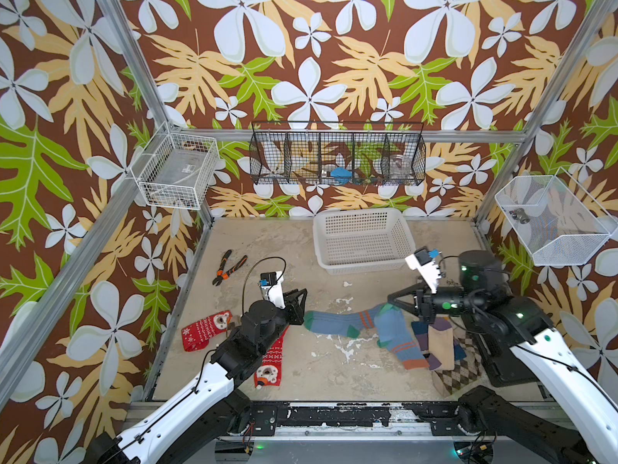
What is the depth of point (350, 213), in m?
1.215
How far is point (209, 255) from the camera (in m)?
1.123
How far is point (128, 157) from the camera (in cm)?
76.7
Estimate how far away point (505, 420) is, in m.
0.580
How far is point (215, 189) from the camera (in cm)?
114.1
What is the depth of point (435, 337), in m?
0.886
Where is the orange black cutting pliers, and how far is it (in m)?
(221, 273), 1.043 m
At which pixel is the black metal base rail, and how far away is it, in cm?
(274, 420), 75.3 cm
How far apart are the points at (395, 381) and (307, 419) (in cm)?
27.0
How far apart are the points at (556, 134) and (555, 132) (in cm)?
0.6
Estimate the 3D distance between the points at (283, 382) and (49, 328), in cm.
54.5
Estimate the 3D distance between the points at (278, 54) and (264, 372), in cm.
89.8
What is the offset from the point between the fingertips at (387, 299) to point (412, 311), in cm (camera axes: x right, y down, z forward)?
4.4, 1.9, -3.8
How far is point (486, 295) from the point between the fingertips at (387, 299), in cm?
20.4
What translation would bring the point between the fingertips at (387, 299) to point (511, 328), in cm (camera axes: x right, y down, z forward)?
16.3, 1.5, -18.0
